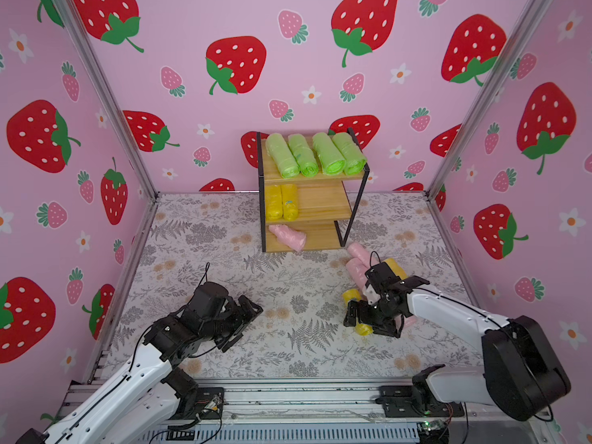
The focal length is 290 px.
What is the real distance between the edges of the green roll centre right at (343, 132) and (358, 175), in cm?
15.0
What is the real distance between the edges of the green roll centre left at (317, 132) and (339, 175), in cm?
15.4
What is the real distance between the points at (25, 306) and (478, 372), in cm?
92.8
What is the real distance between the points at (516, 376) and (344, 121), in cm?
85.1
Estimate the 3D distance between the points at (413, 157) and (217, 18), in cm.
82.7
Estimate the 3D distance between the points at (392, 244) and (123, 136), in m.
1.028
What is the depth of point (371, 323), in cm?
77.1
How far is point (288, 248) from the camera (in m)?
1.030
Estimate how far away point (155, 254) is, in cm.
104.8
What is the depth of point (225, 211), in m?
1.176
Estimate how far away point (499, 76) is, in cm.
86.9
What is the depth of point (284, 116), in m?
1.012
